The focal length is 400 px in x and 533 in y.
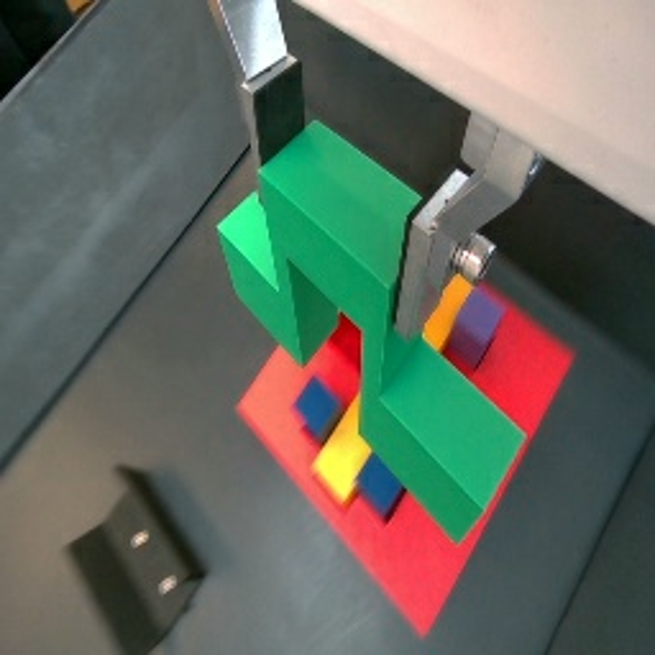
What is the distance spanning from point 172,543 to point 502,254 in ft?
1.40

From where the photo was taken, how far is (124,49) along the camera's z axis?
0.49 metres

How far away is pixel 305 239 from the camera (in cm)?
14.8

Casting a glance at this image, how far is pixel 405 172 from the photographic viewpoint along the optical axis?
50.7 centimetres

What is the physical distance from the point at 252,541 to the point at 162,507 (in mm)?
103

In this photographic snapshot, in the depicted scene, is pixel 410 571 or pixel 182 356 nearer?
pixel 410 571

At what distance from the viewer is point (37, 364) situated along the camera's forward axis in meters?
0.49

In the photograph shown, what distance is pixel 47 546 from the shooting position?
1.488 ft

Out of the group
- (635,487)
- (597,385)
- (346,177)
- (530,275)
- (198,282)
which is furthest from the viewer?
(198,282)

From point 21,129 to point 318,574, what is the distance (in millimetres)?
501

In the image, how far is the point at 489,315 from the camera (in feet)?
1.10

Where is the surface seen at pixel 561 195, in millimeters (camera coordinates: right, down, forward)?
(221, -91, 363)

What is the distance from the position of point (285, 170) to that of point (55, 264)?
46.1cm

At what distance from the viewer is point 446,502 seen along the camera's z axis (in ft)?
0.55

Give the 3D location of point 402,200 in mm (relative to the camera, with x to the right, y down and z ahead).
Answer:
(29, -33, 138)

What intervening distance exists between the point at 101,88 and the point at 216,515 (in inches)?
16.09

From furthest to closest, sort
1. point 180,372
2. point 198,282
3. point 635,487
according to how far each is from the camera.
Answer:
point 198,282
point 180,372
point 635,487

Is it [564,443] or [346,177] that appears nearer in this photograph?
[346,177]

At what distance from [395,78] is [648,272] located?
0.923 feet

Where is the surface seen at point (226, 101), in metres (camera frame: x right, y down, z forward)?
(-0.129, -0.233, 0.546)

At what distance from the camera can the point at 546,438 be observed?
15.75 inches

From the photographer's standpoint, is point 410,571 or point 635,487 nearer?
point 410,571

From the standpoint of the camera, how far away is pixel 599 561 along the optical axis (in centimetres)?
35.4
